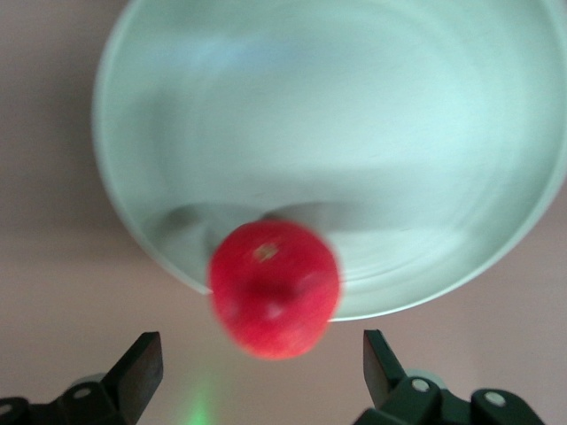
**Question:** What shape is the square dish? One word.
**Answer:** Round

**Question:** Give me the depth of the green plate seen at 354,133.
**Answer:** Roughly 18.0 cm.

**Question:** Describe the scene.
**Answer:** A shiny red fruit, which looks like an apple, appears in front of the near edge of a large pale green dish. The dish is on a plain pinkish-beige surface. Two black gripper fingers show at the bottom, with a green glow on the surface between them.

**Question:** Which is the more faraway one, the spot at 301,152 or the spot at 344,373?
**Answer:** That would be the spot at 344,373.

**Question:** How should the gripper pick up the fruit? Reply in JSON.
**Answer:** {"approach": "open the jaws and centre them over the fruit", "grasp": "close on opposite sides", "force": "gentle, to avoid bruising", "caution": "avoid bumping the dish"}

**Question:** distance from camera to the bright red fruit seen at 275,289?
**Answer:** It's roughly 16.5 cm from the lens.

